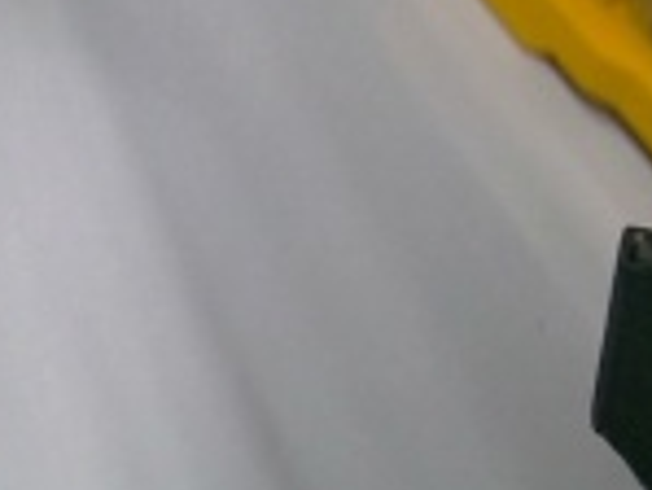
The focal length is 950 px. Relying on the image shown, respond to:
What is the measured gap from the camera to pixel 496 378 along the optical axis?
0.756 feet

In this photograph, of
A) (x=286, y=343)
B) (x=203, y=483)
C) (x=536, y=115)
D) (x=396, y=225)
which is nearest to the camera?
(x=203, y=483)

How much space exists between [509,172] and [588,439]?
0.07 meters

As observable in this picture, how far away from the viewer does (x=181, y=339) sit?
0.23m

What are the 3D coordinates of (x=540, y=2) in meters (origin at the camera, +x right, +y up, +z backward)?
(0.058, 0.067, -0.273)

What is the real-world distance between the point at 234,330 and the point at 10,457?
0.06 meters

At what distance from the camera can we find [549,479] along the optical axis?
21.9 centimetres

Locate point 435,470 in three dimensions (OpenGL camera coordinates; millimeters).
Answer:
(23, -49, -218)

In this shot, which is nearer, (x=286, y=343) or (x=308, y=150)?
(x=286, y=343)

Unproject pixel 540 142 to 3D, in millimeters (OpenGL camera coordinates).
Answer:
(56, 28, -269)

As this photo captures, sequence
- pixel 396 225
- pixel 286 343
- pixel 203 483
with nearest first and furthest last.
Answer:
pixel 203 483
pixel 286 343
pixel 396 225

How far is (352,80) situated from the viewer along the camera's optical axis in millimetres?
277

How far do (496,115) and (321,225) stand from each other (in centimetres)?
6.2

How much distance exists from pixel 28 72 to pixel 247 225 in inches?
3.29

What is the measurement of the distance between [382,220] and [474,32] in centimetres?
7.4

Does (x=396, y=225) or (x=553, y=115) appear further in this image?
(x=553, y=115)

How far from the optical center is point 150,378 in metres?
0.22

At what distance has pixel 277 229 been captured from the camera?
0.25 metres

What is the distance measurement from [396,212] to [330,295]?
0.03 m

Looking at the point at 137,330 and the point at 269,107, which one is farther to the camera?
the point at 269,107

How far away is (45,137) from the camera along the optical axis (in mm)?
257

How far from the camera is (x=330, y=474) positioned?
21.5 centimetres

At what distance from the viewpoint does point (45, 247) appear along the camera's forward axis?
0.24m
